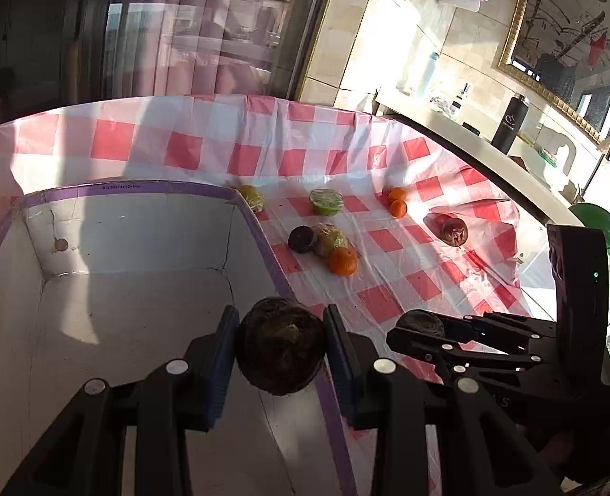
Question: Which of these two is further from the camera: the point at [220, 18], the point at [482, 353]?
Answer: The point at [220, 18].

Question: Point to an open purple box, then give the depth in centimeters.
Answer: [136, 236], 26.9 centimetres

